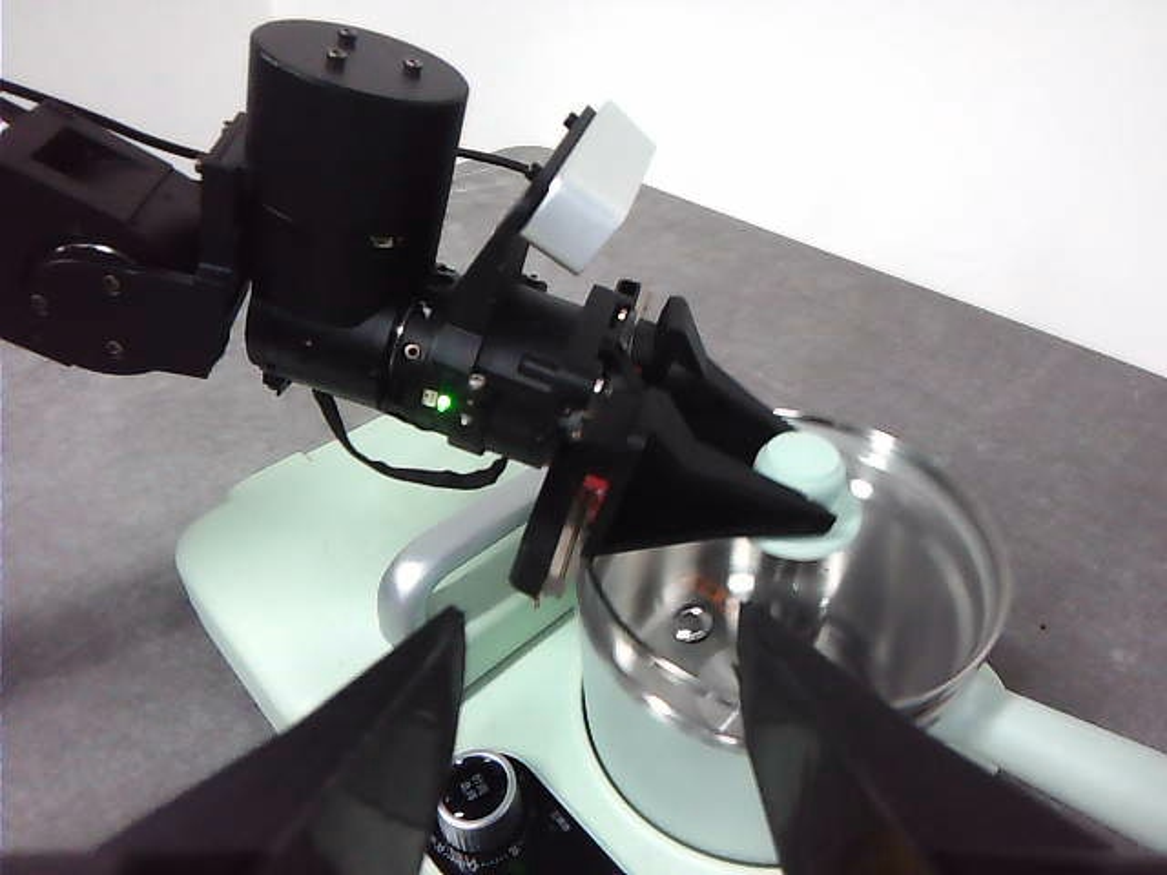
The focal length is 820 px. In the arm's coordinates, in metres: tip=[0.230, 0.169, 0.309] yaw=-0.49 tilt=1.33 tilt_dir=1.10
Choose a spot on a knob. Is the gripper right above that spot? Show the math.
Knob: at (803, 473)
Where the gripper would land: below the image
Offset right in the image: about 0.065 m
Offset up in the image: about 0.140 m
Image right, in the arm's axes = (cos(yaw), sin(yaw)) = (cos(-0.49), sin(-0.49)) = (0.882, -0.471)
Image up, in the arm's axes = (-sin(yaw), cos(yaw)) = (0.471, 0.882)
Move = offset right * image right + offset up * image up = 0.065 * (0.882, -0.471) + 0.140 * (0.471, 0.882) = (0.123, 0.093) m
New position = tip + move = (0.230, 0.169) + (0.123, 0.093) = (0.353, 0.262) m
Distance to move = sqrt(0.123^2 + 0.093^2) = 0.154 m
Lined up (within 0.02 m)? 0.154 >= 0.02, so no
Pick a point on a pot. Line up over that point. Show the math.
Pot: at (679, 782)
Where the gripper would land: below the image
Offset right in the image: about 0.018 m
Offset up in the image: about 0.089 m
Image right, in the arm's axes = (cos(yaw), sin(yaw)) = (cos(-0.49), sin(-0.49)) = (0.882, -0.471)
Image up, in the arm's axes = (-sin(yaw), cos(yaw)) = (0.471, 0.882)
Move = offset right * image right + offset up * image up = 0.018 * (0.882, -0.471) + 0.089 * (0.471, 0.882) = (0.058, 0.070) m
New position = tip + move = (0.230, 0.169) + (0.058, 0.070) = (0.288, 0.239) m
Distance to move = sqrt(0.058^2 + 0.070^2) = 0.091 m
Lined up already (within 0.02 m)? 0.091 >= 0.02, so no
